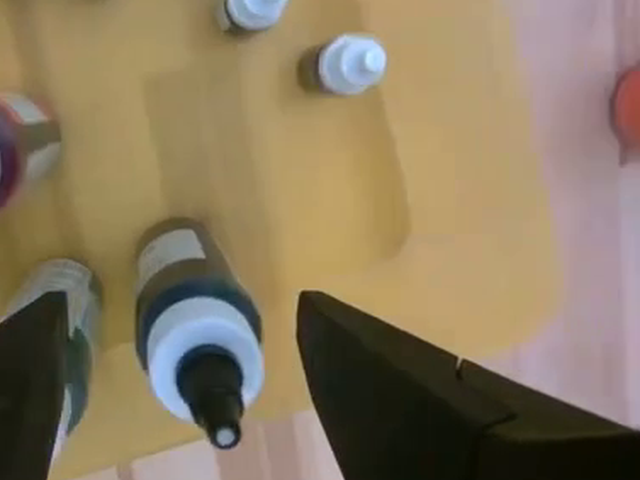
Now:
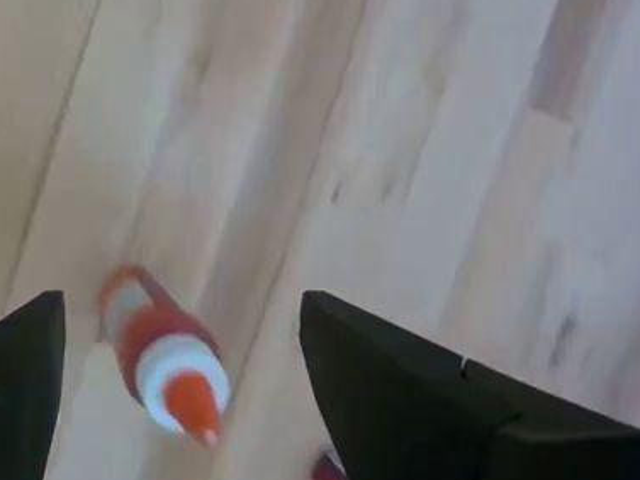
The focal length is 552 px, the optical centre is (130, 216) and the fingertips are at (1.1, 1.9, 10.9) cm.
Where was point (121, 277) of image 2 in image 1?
[631, 75]
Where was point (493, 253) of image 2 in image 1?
out of view
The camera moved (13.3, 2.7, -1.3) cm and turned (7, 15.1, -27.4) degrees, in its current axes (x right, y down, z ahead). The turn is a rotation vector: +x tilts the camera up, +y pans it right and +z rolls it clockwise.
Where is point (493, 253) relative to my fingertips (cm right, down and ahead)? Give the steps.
Match in image 1: out of view, so can't triangulate
Depth ≈ 29.4 cm
Right of the camera ≈ 19.6 cm
Down from the camera ≈ 2.0 cm
From the fingertips = (right, down, depth) - fingertips = (19.6, 2.0, 29.4) - (1.1, 1.9, 10.9) = (18.5, 0.1, 18.5) cm
Would closing now pinch that exact spot? no
